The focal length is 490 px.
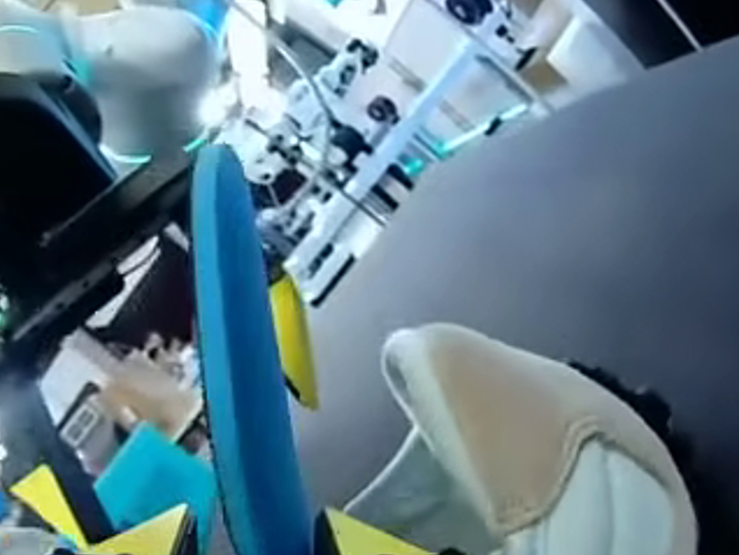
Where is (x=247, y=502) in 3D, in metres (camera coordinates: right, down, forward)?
(-0.022, 0.044, 0.086)

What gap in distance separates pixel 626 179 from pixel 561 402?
0.925ft

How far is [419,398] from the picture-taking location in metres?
0.09

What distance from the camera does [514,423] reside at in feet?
0.27

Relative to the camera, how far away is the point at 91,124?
221 mm

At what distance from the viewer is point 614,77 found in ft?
5.45

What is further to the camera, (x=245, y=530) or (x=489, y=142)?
(x=489, y=142)

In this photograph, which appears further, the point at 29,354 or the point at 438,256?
the point at 438,256

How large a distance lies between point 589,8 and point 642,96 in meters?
1.56

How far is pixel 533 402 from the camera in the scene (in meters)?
0.08

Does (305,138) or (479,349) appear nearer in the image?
(479,349)

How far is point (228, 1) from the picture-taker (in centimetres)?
58.0

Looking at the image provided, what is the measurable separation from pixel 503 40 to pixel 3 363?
2.86 m

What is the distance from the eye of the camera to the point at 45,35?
0.758ft

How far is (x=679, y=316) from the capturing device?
0.19 meters

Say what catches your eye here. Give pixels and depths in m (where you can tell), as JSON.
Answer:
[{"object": "insole", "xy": [245, 358]}, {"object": "shoe", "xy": [544, 498], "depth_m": 0.074}]

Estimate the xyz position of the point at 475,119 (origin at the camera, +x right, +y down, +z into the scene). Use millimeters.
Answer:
(1027, -1457, 4357)

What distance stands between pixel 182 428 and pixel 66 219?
194.7 centimetres
